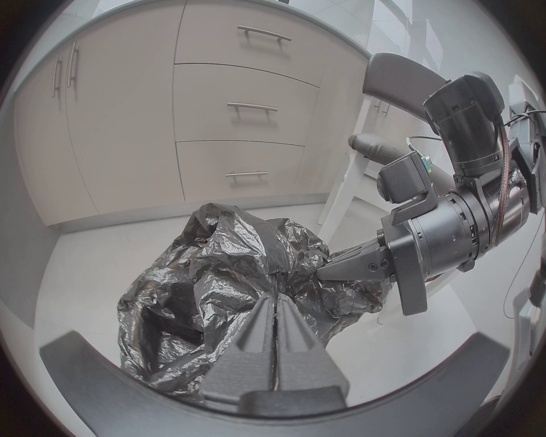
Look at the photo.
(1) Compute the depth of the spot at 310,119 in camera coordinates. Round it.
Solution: 47 cm
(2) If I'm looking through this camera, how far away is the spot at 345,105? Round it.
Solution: 46 cm
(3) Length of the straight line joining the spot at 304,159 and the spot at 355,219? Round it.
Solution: 51 cm
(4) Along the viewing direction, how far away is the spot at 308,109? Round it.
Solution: 43 cm
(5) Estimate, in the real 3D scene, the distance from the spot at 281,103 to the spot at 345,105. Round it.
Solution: 29 cm
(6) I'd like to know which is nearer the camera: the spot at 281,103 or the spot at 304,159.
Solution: the spot at 281,103
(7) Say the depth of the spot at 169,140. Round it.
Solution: 35 cm
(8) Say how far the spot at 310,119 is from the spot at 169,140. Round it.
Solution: 48 cm
